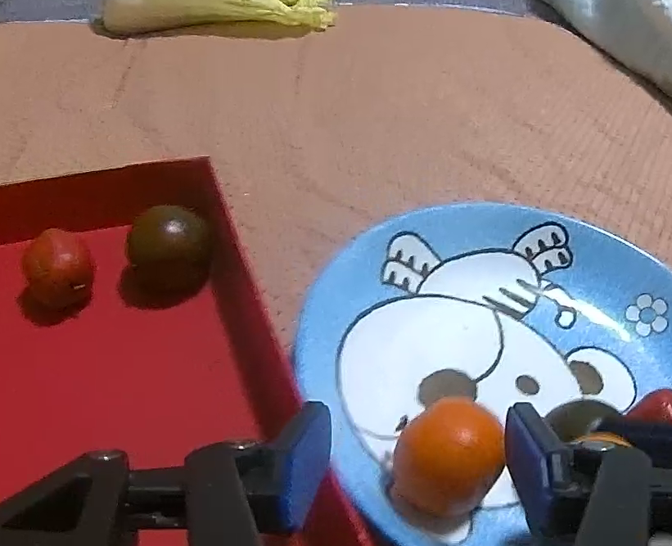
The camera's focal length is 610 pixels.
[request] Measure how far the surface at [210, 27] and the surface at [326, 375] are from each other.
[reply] approx. 0.39 meters
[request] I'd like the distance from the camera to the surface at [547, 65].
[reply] approx. 0.52 meters
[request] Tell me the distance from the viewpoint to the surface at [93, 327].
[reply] approx. 0.25 meters
